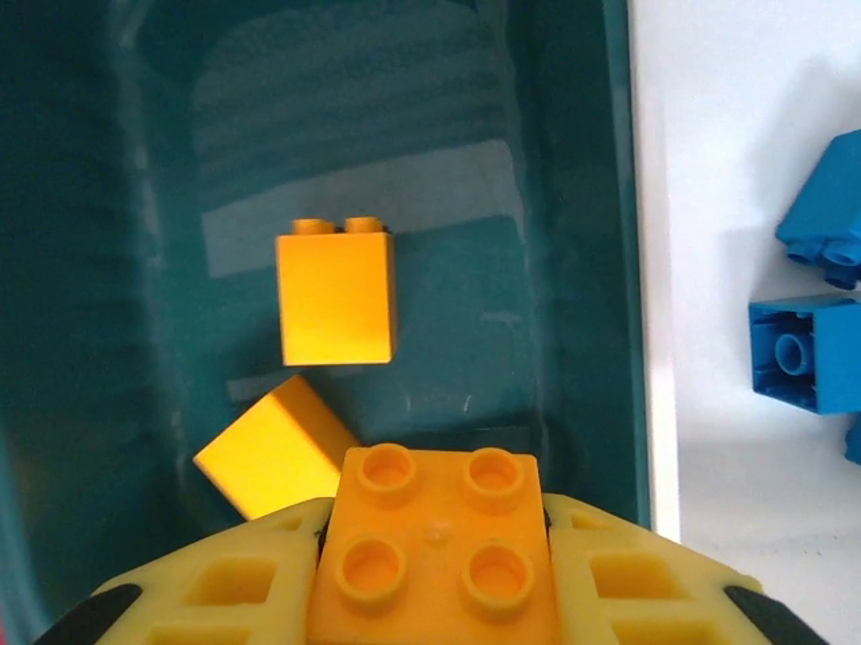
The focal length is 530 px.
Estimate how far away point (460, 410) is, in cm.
19.0
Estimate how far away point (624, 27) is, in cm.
11.7
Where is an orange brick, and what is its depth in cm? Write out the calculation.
Pixel: (435, 558)
Edges: (326, 544), (546, 544)
Size in the image = 546 − 326 = 220 px
True size ≈ 3.0 cm
Depth = focal length × true size ÷ size in the image = 530 × 3.0 ÷ 220 = 7.2 cm
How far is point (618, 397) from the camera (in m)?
0.13
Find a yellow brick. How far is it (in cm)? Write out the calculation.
Pixel: (276, 460)
Edges: (233, 502), (333, 415)
Size in the image = √((333 − 233)² + (502 − 415)²) = 133 px
True size ≈ 4.2 cm
Depth = focal length × true size ÷ size in the image = 530 × 4.2 ÷ 133 = 16.7 cm
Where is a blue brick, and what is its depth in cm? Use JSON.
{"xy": [805, 339], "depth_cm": 16.3}
